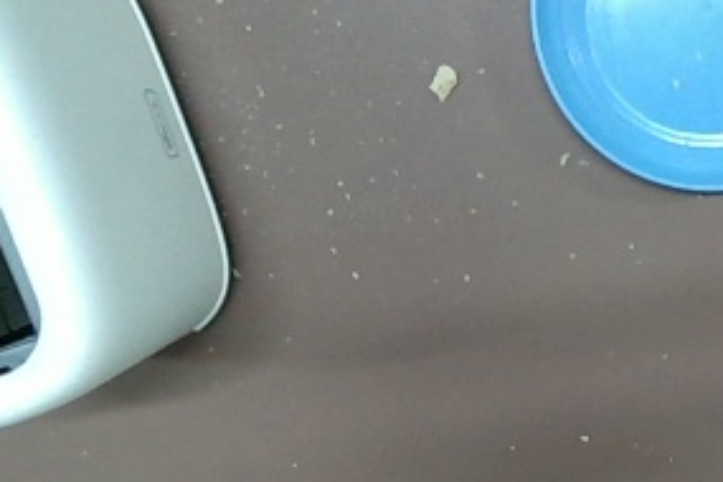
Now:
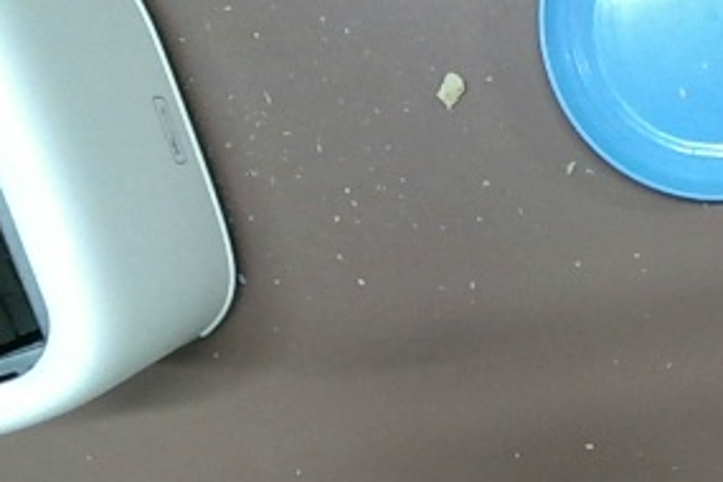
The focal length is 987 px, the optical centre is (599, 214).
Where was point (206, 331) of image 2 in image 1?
[200, 325]
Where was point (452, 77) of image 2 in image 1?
[445, 69]
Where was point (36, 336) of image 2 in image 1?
[28, 330]
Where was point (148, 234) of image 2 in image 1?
[140, 228]
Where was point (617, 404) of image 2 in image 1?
[613, 396]
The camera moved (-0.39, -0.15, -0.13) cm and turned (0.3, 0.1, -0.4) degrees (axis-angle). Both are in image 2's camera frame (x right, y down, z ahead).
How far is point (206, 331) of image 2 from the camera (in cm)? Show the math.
In image 1: (200, 325)
Lens distortion: small
With the camera's turn undone = (200, 325) rotated by (-0.3, -0.1, 0.4) degrees = (197, 328)
Disparity in x = 197 − 206 = -9 px, too small to triangulate
Depth ≈ 55.2 cm
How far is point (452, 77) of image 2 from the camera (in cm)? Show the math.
In image 1: (445, 69)
Lens distortion: small
With the camera's turn undone = (445, 69) rotated by (-0.3, -0.1, 0.4) degrees = (444, 73)
Disparity in x = 444 − 452 = -8 px, too small to triangulate
Depth ≈ 55.8 cm
